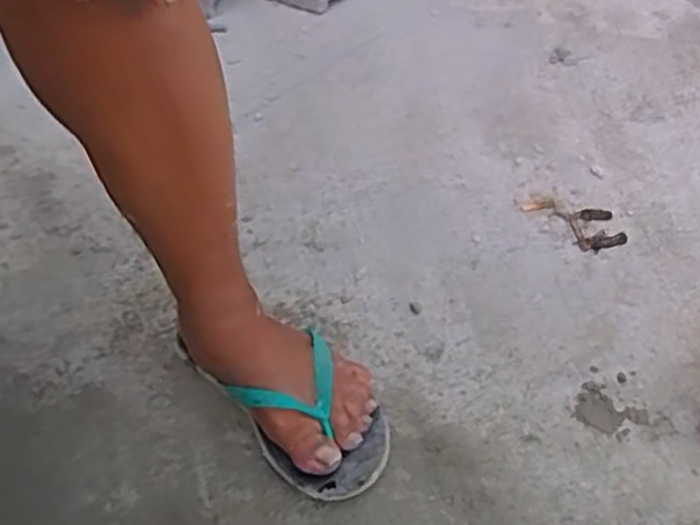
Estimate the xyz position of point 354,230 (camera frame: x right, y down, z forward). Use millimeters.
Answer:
(10, -38, 874)

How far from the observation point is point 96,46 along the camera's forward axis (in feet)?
1.53

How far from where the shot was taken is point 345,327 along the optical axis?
0.75 m

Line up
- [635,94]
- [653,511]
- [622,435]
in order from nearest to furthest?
[653,511] → [622,435] → [635,94]

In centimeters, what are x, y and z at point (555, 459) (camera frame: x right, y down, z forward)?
(18.6, 17.9, 61.5)

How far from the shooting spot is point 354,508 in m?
0.60

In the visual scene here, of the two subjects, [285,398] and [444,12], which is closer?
[285,398]

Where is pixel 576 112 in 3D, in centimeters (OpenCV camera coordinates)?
(34.6, -23.0, 105.1)

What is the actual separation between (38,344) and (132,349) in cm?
8.6

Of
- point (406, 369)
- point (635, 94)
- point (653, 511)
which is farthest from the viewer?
point (635, 94)

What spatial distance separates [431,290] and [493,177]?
0.755ft

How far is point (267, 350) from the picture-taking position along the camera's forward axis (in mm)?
647

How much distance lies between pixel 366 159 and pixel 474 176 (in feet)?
0.48

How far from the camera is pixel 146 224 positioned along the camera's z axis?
0.58 meters

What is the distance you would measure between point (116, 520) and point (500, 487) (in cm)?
31.0

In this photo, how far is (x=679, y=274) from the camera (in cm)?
77.5

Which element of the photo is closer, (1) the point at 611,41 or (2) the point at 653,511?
(2) the point at 653,511

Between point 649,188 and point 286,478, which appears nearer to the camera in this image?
point 286,478

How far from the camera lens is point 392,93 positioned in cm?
110.4

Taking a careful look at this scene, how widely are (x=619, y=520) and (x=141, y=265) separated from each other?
1.852ft

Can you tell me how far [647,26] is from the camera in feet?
4.19

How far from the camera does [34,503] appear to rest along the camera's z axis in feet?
2.07

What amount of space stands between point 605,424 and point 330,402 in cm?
25.6
